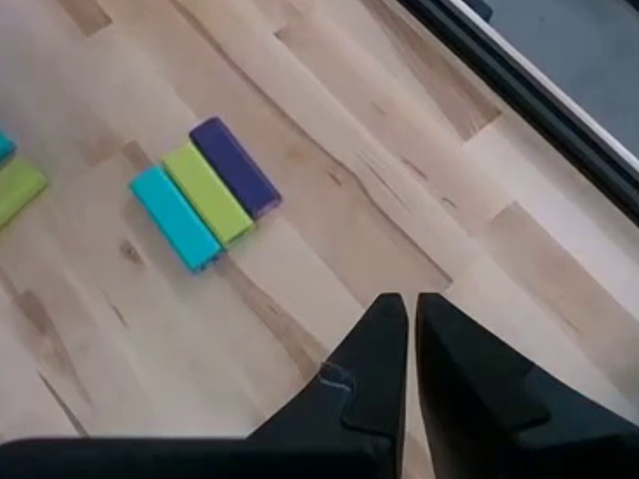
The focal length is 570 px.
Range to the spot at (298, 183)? Roughly 0.395m from the viewpoint.
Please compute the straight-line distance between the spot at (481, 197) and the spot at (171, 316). The distance is about 0.221m.
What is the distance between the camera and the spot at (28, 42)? Depth: 0.436m.
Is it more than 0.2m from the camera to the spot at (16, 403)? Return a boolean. true
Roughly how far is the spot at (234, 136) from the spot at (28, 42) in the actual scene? 0.175m or so.
